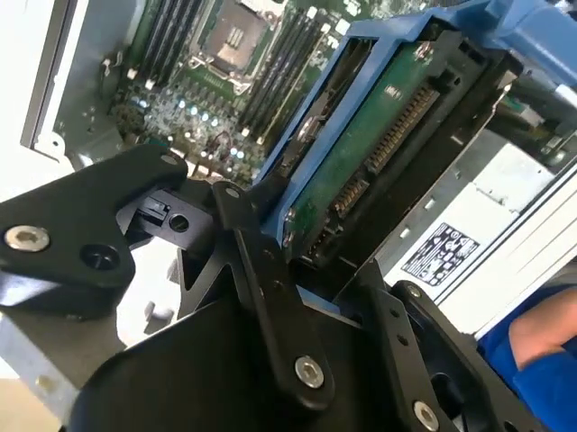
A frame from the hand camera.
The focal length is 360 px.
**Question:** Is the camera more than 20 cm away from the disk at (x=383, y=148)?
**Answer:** nope

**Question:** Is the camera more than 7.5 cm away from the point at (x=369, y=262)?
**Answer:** yep

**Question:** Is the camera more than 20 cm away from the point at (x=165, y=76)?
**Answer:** yep

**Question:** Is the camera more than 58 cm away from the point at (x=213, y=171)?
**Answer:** nope

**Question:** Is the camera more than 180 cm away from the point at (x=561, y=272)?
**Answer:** nope

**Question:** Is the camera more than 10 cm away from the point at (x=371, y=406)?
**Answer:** nope

